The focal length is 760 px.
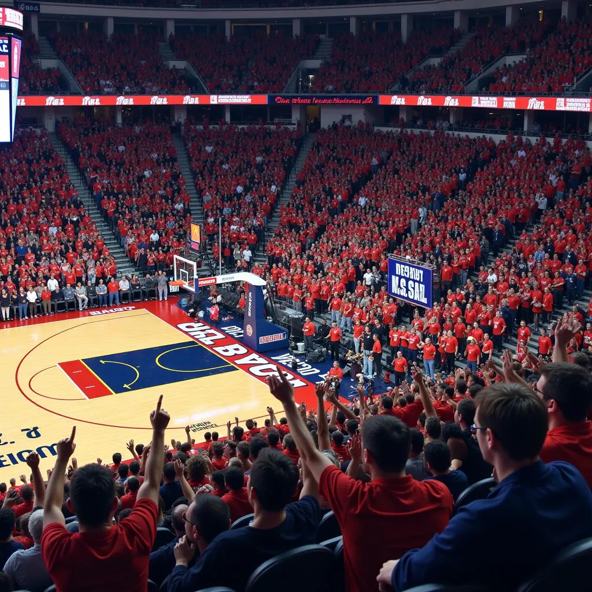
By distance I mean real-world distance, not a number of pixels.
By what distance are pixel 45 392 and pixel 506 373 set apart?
20.7m

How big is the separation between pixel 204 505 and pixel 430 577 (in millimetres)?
1692

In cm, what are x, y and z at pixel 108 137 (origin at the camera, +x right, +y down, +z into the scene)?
(-1082, -915, 4381)

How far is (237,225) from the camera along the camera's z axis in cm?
3753

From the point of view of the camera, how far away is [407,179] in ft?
120

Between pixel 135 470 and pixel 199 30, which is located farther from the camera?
pixel 199 30

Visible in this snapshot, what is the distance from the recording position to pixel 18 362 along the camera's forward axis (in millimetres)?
26375

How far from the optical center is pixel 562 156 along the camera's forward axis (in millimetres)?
32156

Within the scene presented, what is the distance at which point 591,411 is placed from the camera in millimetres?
5820

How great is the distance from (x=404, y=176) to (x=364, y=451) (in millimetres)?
34291

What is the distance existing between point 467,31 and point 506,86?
34.2 ft

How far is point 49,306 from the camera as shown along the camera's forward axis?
32.3 metres

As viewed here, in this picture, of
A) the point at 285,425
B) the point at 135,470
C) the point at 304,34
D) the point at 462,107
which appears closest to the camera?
the point at 135,470

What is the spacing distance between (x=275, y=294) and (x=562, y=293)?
11.9m

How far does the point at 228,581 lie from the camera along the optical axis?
3975 millimetres

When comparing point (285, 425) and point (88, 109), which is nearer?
point (285, 425)

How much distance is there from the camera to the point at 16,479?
1800cm

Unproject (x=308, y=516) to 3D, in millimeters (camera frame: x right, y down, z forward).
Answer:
(68, 1214, 4180)

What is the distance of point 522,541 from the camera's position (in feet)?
10.3

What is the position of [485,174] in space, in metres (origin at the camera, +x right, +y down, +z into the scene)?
(8.39, -5.38, 33.56)

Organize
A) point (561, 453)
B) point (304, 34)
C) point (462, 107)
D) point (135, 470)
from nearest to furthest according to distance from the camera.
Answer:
point (561, 453)
point (135, 470)
point (462, 107)
point (304, 34)

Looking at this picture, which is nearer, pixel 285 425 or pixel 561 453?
pixel 561 453

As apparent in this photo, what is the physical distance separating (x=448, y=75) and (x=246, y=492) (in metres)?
37.8
